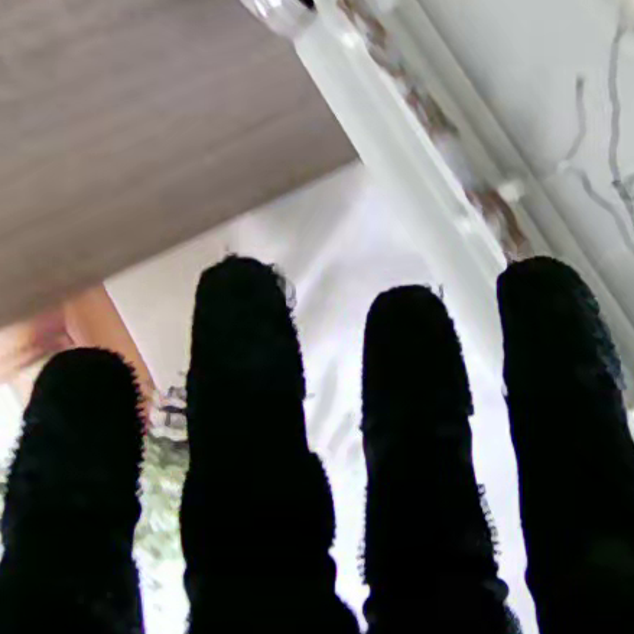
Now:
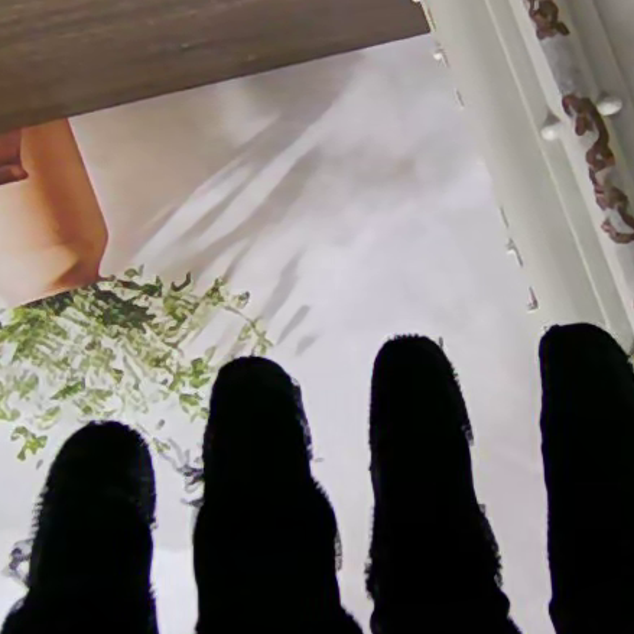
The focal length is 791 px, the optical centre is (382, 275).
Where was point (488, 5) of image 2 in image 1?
[389, 121]
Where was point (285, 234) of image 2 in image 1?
[320, 348]
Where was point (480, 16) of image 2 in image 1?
[385, 133]
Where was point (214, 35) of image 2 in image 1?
[213, 180]
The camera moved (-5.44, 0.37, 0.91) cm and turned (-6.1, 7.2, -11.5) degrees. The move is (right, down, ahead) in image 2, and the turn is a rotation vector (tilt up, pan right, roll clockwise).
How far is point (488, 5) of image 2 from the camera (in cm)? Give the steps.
Same point in image 1: (389, 121)
Lens distortion: small
With the camera's turn undone = (389, 121) rotated by (6.1, -7.2, 11.5) degrees = (329, 26)
Parallax in x = 329 - 488 = -159 px
Pixels from centre = 329 - 382 = -53 px
Depth = (focal length * move right - pixels from centre * move ahead) / parallax = (791 * (-5.44) - (-53) * 0.91) / (-159) = (-4303.04 - (-48.23)) / (-159) = -4254.81 / (-159) = 26.8 cm
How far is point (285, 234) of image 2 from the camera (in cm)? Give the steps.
Same point in image 1: (320, 348)
Lens distortion: small
With the camera's turn undone = (320, 348) rotated by (6.1, -7.2, 11.5) degrees = (214, 241)
Parallax in x = 214 - 285 = -71 px
Pixels from centre = 214 - 382 = -168 px
Depth = (focal length * move right - pixels from centre * move ahead) / parallax = (791 * (-5.44) - (-168) * 0.91) / (-71) = (-4303.04 - (-152.88)) / (-71) = -4150.16 / (-71) = 58.5 cm
